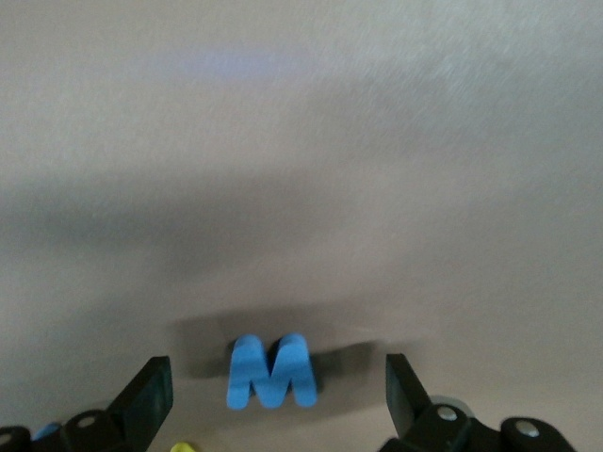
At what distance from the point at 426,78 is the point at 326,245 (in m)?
0.073

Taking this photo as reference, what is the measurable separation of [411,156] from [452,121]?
20 millimetres

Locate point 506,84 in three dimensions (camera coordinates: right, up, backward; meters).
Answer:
(0.075, 0.053, -0.133)

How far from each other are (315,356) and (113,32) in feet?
0.489

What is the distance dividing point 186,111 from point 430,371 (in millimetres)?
150

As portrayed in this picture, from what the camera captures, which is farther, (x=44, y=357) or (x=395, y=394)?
(x=44, y=357)

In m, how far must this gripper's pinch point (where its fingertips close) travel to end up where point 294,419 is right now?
0.031

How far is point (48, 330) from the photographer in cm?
15.5

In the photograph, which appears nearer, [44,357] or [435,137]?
[435,137]

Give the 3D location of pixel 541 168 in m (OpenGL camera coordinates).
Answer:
(0.093, 0.023, -0.141)

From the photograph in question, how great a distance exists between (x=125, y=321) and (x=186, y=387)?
0.040m

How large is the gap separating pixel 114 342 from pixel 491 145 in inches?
6.88

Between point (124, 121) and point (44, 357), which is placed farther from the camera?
point (44, 357)

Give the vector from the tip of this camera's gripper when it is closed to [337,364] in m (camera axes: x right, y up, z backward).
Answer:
(0.026, -0.001, 0.002)

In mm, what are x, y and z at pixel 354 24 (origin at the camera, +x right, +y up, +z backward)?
(18, 72, -128)

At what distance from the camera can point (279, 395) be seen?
158 mm

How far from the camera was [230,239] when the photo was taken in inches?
5.77

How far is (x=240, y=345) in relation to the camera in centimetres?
15.4

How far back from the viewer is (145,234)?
145 mm

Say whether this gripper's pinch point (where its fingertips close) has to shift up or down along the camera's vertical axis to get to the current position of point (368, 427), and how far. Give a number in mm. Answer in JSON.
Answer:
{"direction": "down", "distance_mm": 35}

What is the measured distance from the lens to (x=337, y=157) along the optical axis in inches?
5.48

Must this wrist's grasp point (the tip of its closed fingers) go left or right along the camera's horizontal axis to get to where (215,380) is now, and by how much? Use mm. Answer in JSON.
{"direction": "left", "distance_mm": 29}

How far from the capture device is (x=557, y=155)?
0.140 metres

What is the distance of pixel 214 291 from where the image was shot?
0.499 feet

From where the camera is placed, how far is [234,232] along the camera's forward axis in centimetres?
14.6
